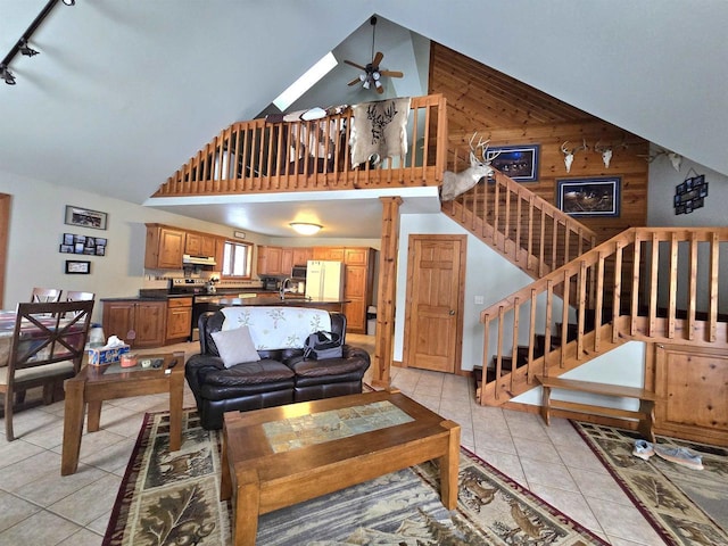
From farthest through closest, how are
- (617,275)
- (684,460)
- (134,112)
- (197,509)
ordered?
(134,112) → (617,275) → (684,460) → (197,509)

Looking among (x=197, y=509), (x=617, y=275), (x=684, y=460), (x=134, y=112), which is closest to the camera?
(x=197, y=509)

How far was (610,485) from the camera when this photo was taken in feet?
6.49

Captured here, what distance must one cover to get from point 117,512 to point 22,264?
157 inches

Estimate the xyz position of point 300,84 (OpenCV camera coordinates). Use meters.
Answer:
(-1.25, -3.72, 5.88)

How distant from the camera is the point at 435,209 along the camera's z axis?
4250mm

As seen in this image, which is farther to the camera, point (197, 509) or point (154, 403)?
point (154, 403)

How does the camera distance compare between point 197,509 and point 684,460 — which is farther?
point 684,460

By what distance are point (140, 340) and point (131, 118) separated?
3137mm

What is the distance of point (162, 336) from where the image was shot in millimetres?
4766

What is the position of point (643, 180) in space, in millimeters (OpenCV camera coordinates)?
(4487, -1489, 4777)

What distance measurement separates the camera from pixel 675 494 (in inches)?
75.4

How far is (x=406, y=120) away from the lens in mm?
3564

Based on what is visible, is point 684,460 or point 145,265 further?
point 145,265

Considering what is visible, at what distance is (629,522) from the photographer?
165 centimetres

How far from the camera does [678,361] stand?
2.72 m

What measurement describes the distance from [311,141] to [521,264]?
3.40m

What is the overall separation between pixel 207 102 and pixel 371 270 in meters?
4.59

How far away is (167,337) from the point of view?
15.9 feet

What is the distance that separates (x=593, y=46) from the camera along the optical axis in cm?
247

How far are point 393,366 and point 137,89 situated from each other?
4724mm

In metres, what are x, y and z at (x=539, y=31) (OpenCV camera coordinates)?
(1.53, -2.11, 2.59)

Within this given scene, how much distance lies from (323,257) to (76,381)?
5.69 meters
